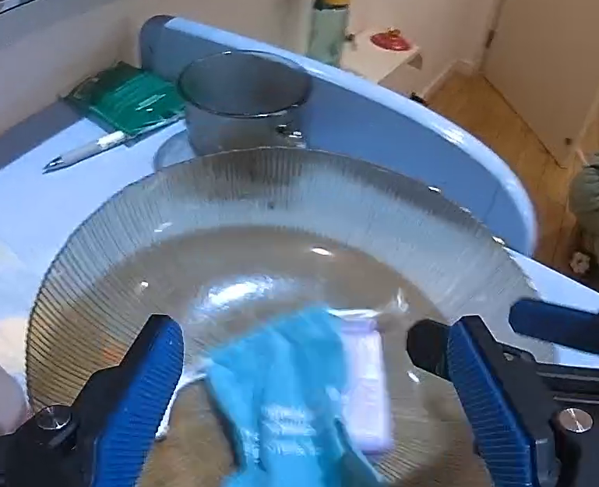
lens-to-green packet located at (130, 99) distance:
446 mm
further back: the pen located at (91, 149) or the teal soft packet located at (286, 426):
The pen
measured depth of point (522, 88):
2004 mm
range point (541, 79) to the green packet located at (130, 99):
2005 mm
the lilac packet located at (371, 395) depth:
252 mm
